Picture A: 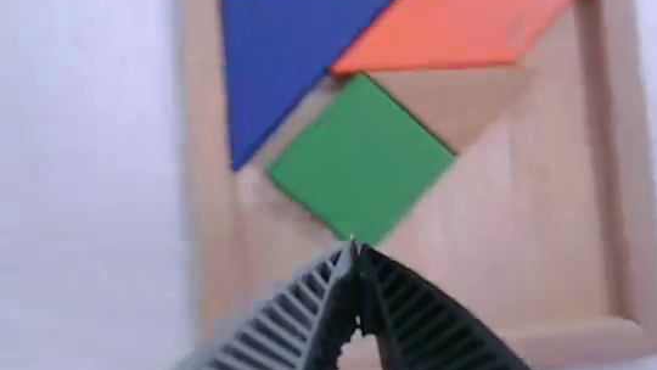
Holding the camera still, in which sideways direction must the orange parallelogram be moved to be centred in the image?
left
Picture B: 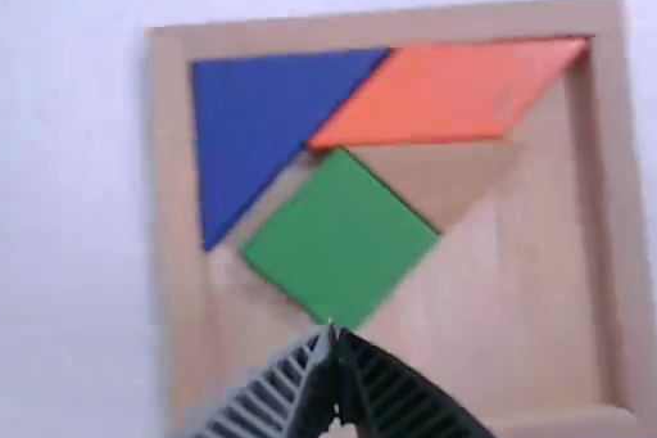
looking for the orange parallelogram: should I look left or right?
right
